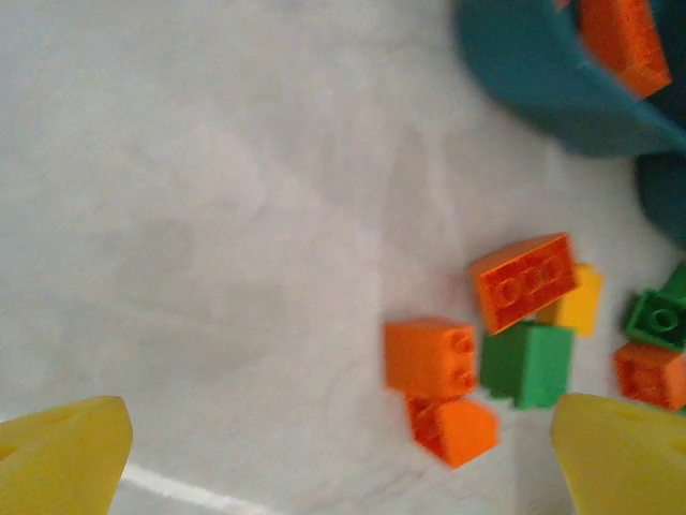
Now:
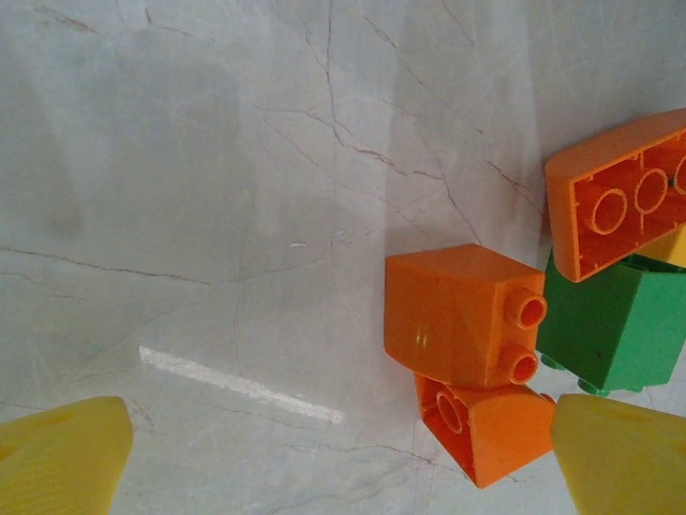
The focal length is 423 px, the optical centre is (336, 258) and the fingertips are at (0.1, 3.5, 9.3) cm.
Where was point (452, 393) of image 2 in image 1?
[428, 407]
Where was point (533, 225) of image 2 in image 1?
[467, 305]
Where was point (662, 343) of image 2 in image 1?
[553, 373]
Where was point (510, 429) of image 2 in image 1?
[466, 427]
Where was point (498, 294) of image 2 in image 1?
[448, 336]
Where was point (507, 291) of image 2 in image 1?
[453, 334]
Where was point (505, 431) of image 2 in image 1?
[463, 427]
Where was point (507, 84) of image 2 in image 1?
[443, 226]
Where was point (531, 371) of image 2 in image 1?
[472, 384]
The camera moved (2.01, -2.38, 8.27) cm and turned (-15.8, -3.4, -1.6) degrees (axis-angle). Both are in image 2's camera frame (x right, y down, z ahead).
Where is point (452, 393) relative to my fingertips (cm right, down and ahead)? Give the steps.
Same point in image 1: (428, 407)
Lens distortion: small
Without the rotation = (428, 407) rotated by (15.8, 3.4, 1.6) degrees = (446, 288)
Shift in y = 288 − 393 = -105 px
Pixels from centre = 288 − 258 = 30 px
Depth = (focal length × move down − pixels from centre × move ahead) ÷ shift = (423 × (-2.38) − 30 × 8.27) ÷ (-105) = (-1006.74 − 248.1) ÷ (-105) = -1254.84 ÷ (-105) = 12.0 cm
Right of the camera = (x − centre x) × depth ÷ focal length = (452 − 336) × 12.0 ÷ 423 = 3.3 cm
Down from the camera = (y − centre y) × depth ÷ focal length = (393 − 258) × 12.0 ÷ 423 = 3.8 cm
Offset = (right, down, depth) − fingertips = (3.3, 3.8, 12.0) − (0.1, 3.5, 9.3) = (3.2, 0.3, 2.7) cm
Would the fingertips close on that exact spot? no
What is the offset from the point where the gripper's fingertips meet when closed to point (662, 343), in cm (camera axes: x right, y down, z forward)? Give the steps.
Same point in image 1: (553, 373)
Lens distortion: small
Without the rotation = (553, 373) rotated by (15.8, 3.4, 1.6) degrees = (575, 262)
Shift in x = 575 − 662 = -87 px
Pixels from centre = 575 − 336 = 239 px
Depth = (focal length × move right − pixels from centre × move ahead) ÷ shift = (423 × 2.01 − 239 × 8.27) ÷ (-87) = (850.23 − 1976.53) ÷ (-87) = -1126.3 ÷ (-87) = 12.9 cm
Right of the camera ≈ 10.1 cm
Down from the camera ≈ 2.7 cm
Offset = (right, down, depth) − fingertips = (10.1, 2.7, 12.9) − (0.1, 3.5, 9.3) = (10.0, -0.8, 3.6) cm
Would the fingertips close on that exact spot? no
